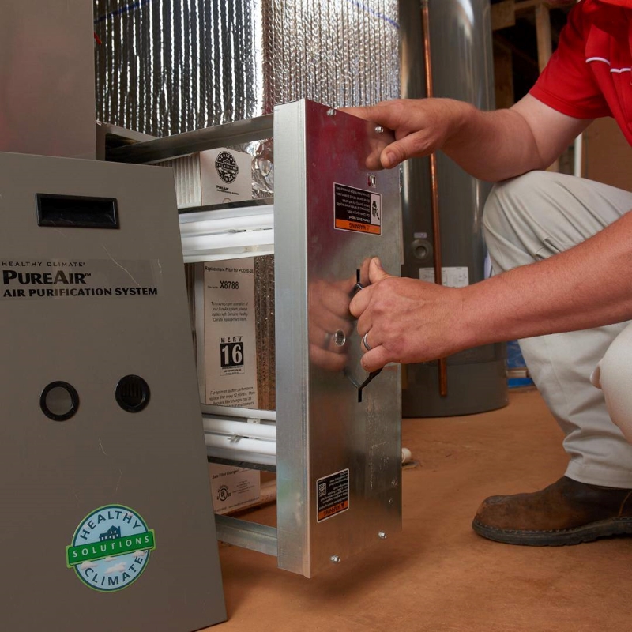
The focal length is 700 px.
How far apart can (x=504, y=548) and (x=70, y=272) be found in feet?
2.63

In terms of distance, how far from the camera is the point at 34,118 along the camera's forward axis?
917mm

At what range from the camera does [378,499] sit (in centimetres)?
94

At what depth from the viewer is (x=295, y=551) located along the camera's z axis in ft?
2.72

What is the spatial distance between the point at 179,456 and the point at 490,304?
1.35 feet

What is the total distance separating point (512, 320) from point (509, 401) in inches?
79.1

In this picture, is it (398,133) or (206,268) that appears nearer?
(398,133)

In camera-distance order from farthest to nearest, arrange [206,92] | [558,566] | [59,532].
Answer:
1. [206,92]
2. [558,566]
3. [59,532]

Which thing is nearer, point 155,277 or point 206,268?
point 155,277

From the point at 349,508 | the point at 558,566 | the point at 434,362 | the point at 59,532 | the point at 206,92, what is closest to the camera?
the point at 59,532

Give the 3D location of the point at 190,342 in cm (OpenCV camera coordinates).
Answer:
(-16, 3, 88)

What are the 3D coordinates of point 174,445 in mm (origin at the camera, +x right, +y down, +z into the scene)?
(-170, 157, 845)

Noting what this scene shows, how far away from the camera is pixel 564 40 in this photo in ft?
4.25

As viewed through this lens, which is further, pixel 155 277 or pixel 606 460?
pixel 606 460

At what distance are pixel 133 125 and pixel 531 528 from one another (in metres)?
1.12

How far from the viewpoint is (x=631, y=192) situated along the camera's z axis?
1254 millimetres

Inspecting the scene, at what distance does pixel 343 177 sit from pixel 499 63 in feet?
13.0

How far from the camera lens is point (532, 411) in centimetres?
245

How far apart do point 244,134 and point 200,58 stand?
0.52 m

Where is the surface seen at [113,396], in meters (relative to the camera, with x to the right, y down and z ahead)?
(-0.23, 0.09, 0.80)

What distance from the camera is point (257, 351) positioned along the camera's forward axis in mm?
1310

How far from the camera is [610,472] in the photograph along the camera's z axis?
1163 millimetres

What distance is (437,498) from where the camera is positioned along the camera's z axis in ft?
4.67
